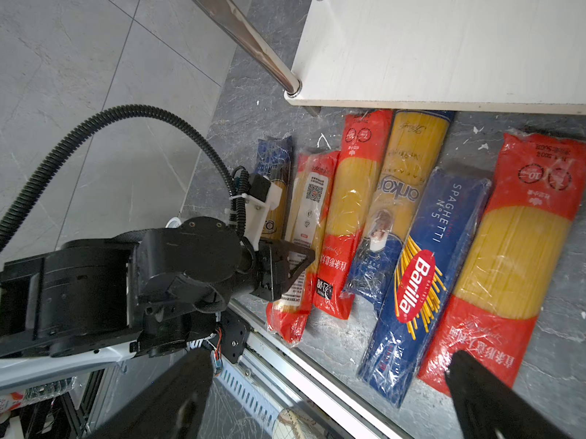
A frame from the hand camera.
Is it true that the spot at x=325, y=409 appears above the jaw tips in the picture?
No.

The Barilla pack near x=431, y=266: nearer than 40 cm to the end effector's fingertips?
Yes.

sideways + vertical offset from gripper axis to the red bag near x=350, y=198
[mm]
34 mm to the right / 47 mm down.

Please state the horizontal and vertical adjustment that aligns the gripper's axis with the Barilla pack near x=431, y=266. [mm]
119 mm to the right / 85 mm down.

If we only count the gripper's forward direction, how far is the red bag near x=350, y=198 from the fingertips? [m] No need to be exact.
0.27 m.

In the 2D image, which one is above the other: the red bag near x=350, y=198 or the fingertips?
The red bag near x=350, y=198.

